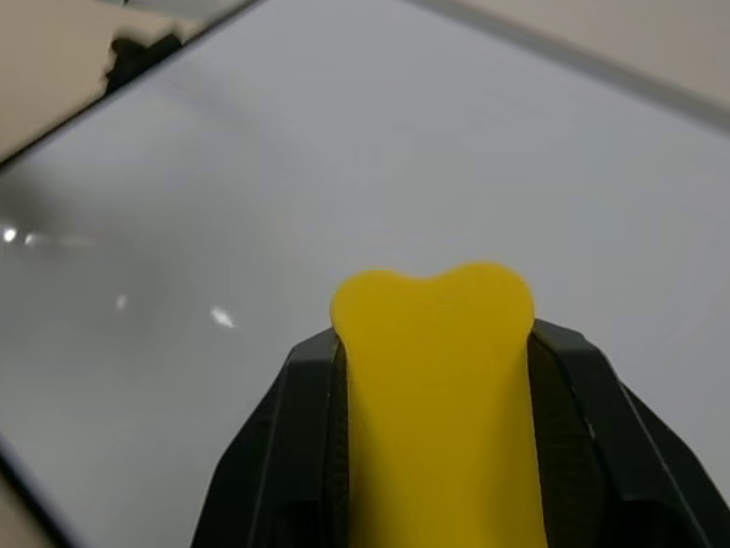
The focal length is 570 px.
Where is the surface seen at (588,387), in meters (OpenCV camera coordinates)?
(0.029, 0.015, 0.073)

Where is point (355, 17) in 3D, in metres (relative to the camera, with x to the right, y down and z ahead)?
(-0.004, -0.114, 0.256)

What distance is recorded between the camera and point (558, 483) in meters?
0.07

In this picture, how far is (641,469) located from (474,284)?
0.135 ft

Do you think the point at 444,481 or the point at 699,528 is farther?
the point at 444,481

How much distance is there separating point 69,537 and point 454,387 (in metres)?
0.11

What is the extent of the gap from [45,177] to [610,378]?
0.21m

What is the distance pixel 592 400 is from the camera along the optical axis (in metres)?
0.07

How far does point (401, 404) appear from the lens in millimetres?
87

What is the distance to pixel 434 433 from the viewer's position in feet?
0.28

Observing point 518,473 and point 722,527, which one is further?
point 518,473

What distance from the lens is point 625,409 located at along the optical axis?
69 mm

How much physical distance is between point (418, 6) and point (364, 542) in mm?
242

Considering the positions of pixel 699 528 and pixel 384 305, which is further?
pixel 384 305

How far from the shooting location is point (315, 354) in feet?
0.28

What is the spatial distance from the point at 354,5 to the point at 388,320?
0.21 m

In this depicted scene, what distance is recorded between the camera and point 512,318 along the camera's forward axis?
0.09 meters

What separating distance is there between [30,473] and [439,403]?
0.390ft

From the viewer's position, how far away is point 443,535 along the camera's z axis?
7.9 cm

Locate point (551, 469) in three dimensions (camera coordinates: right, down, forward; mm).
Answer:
(26, 27, 77)

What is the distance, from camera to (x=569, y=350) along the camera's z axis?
0.08m
